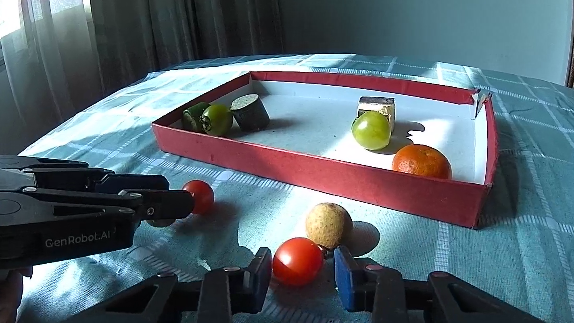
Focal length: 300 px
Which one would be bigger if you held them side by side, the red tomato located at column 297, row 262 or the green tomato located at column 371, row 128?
the green tomato
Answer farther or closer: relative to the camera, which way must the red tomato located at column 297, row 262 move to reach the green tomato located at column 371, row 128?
farther
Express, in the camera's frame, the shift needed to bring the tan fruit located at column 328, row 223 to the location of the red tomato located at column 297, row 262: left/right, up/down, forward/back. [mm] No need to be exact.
17 millimeters to the left, 14 millimeters down and 30 millimeters back
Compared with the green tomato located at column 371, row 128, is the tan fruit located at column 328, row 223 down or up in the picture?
down
